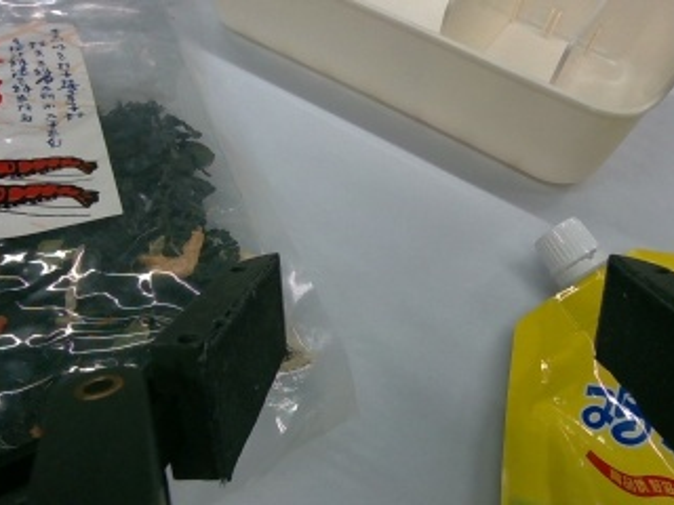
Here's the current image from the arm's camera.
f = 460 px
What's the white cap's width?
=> About 19 mm across.
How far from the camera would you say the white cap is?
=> That's 162 mm.
